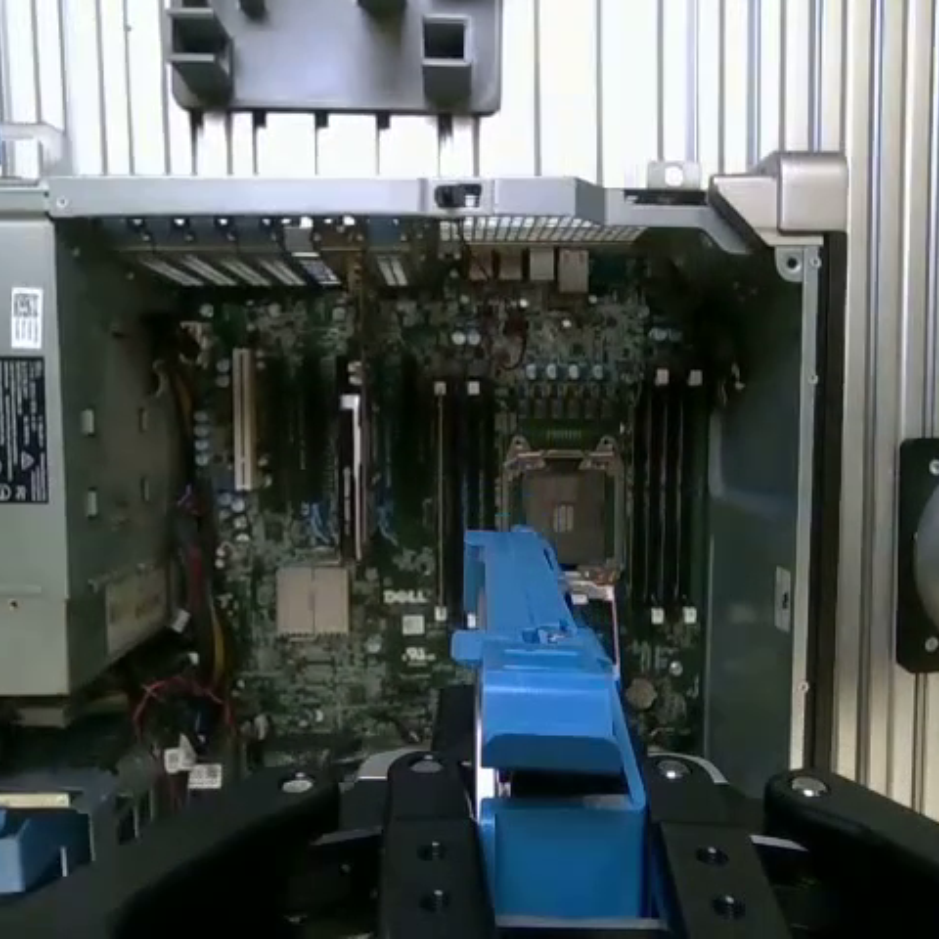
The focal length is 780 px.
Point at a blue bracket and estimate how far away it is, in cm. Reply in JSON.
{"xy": [566, 855], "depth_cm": 10.3}
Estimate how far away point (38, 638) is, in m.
0.34
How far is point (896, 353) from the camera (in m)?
0.52
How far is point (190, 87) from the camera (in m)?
0.47
